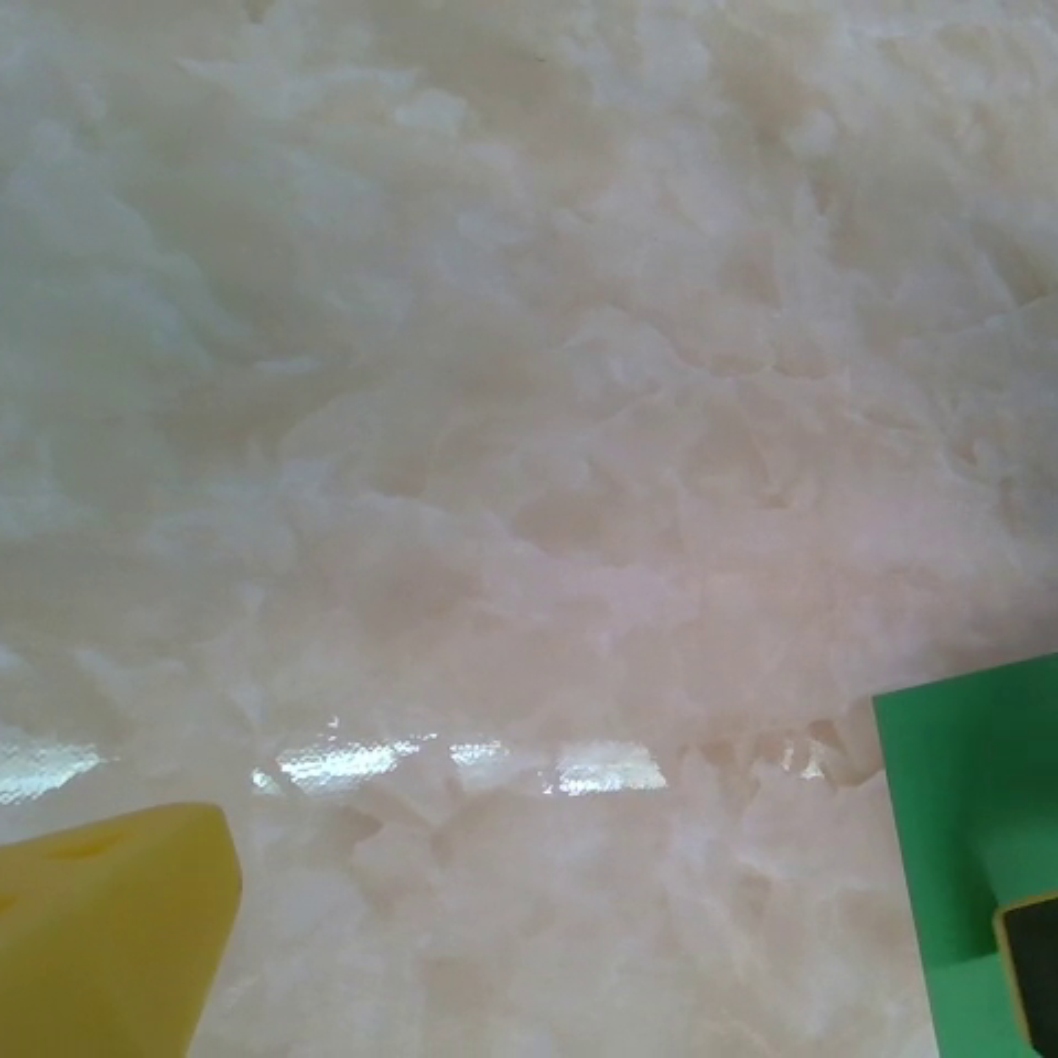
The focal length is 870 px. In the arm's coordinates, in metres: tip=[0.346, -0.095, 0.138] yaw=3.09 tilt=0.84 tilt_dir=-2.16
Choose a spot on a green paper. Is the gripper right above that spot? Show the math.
Green paper: at (1015, 761)
Where the gripper would land: (393, 795)
Offset right in the image ≈ 0.199 m
Offset up in the image ≈ 0.008 m
Image right, in the arm's axes = (cos(yaw), sin(yaw)) = (cos(3.09), sin(3.09)) = (-0.999, 0.052)
Image up, in the arm's axes = (-sin(yaw), cos(yaw)) = (-0.052, -0.999)
Move = offset right * image right + offset up * image up = 0.199 * (-0.999, 0.052) + 0.008 * (-0.052, -0.999) = (-0.199, 0.002) m
New position = tip + move = (0.346, -0.095) + (-0.199, 0.002) = (0.147, -0.093) m
Length of the move = sqrt((-0.199)^2 + 0.002^2) = 0.199 m
Lined up (within 0.02 m)? 0.199 >= 0.02, so no
